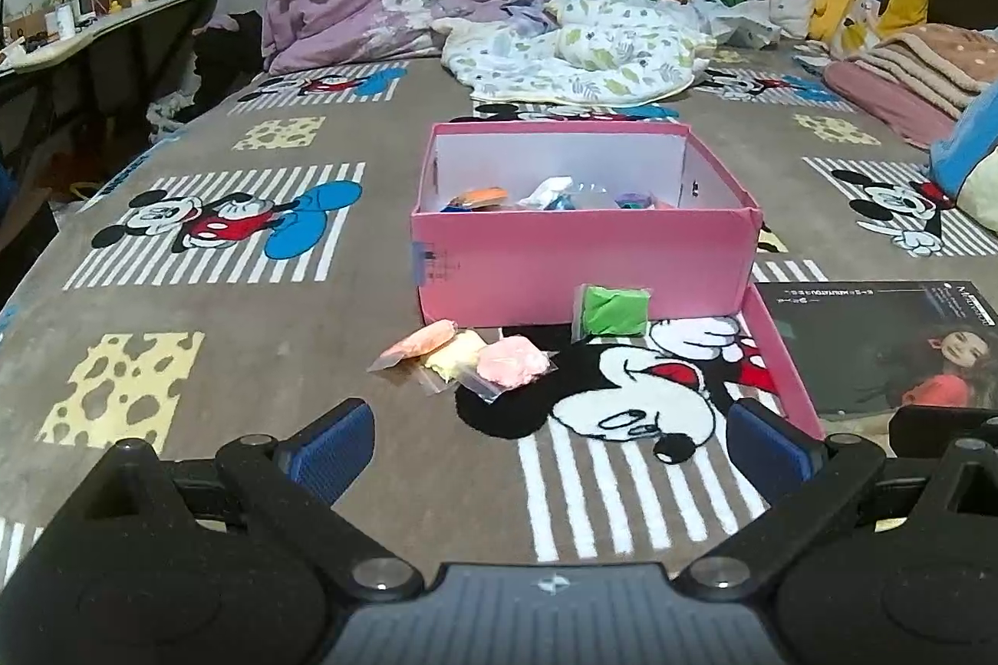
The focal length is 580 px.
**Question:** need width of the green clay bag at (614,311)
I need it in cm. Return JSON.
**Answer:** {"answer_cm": 4.0}

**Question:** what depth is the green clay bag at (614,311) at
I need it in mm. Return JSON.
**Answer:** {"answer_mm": 469}

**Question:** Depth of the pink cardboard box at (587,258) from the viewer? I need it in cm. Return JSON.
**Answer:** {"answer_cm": 45.5}

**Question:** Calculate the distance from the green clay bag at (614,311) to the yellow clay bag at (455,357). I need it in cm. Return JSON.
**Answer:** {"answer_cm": 13.4}

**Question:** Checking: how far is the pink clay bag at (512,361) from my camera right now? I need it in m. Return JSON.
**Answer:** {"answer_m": 0.428}

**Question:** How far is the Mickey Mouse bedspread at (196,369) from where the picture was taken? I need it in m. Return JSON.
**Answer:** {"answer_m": 0.406}

